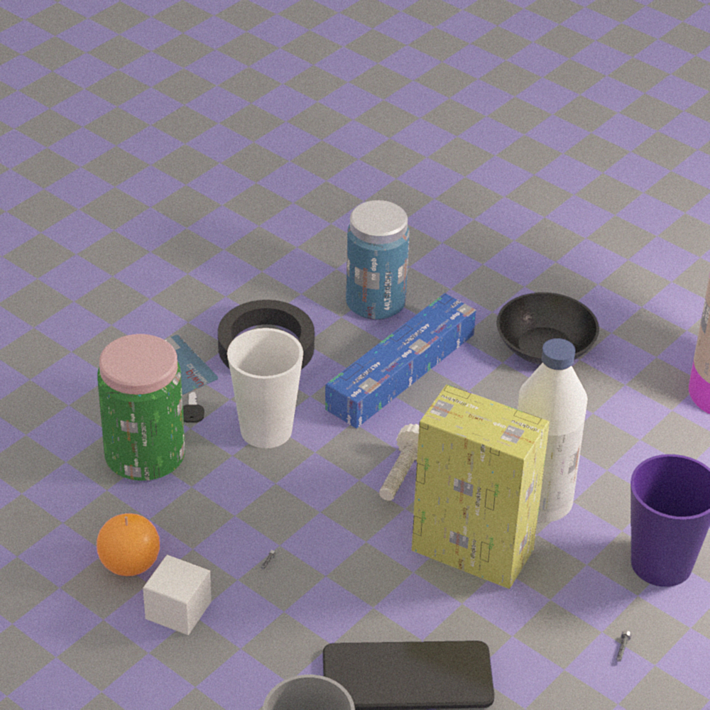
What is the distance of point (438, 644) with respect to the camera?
5.783 ft

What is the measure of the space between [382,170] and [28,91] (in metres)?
0.474

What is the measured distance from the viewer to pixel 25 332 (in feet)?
6.848

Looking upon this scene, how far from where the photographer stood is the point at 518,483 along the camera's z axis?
68.14 inches

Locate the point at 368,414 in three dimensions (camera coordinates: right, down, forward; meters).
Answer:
(0.014, 0.062, 1.991)

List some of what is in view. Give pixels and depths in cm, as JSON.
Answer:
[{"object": "box", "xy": [478, 485], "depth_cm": 175.8}, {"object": "bottle", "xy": [566, 419], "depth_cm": 180.1}]

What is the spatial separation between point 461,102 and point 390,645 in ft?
2.956

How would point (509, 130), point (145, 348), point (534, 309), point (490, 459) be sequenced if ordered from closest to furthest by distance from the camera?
point (490, 459)
point (145, 348)
point (534, 309)
point (509, 130)

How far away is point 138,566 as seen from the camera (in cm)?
180.1

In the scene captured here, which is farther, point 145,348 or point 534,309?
point 534,309

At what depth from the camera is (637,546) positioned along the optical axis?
1.812 meters

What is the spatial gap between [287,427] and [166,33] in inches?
31.31

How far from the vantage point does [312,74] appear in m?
2.476

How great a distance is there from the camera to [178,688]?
5.671 feet

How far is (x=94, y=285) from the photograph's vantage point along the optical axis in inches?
84.65

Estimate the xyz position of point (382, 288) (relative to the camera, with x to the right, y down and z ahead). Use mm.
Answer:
(30, -72, 2079)

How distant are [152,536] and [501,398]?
0.428 m

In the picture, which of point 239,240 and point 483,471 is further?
point 239,240
